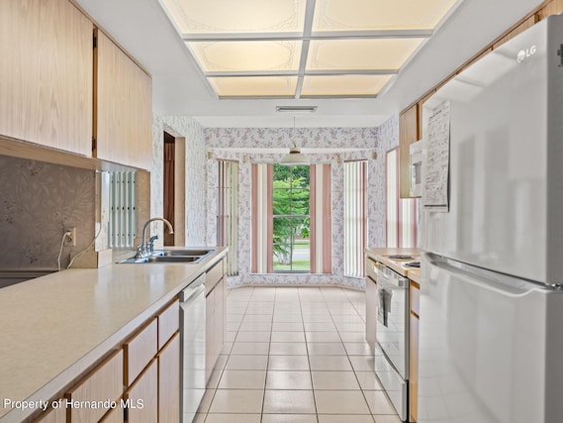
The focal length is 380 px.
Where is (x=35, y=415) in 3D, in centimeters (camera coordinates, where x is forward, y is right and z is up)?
(84, -54, -45)

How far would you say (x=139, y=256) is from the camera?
2.85 meters

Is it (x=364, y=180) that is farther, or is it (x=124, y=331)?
(x=364, y=180)

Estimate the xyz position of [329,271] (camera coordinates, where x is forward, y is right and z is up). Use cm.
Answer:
(670, 85, -105)

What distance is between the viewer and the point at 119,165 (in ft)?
7.66

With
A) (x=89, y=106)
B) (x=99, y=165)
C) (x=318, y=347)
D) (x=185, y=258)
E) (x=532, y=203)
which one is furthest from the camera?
(x=318, y=347)

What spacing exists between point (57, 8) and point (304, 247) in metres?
6.01

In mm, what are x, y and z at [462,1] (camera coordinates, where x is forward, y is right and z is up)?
(1719, 810, 939)

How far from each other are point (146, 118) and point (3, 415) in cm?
222

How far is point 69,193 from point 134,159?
0.45 metres

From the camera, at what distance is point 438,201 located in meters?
1.37

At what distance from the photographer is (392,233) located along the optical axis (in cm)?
543

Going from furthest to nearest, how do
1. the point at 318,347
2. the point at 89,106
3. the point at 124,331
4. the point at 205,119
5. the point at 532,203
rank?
the point at 205,119, the point at 318,347, the point at 89,106, the point at 124,331, the point at 532,203

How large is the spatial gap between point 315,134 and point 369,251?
124 inches

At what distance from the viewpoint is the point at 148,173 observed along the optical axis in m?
3.63

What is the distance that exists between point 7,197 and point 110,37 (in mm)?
1153

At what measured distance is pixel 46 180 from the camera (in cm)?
236

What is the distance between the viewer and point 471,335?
113 cm

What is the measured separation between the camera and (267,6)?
6.13 ft

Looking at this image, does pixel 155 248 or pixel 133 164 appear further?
pixel 155 248

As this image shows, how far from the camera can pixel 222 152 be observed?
6480 mm

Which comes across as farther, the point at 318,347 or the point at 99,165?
the point at 318,347

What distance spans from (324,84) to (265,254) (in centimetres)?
421
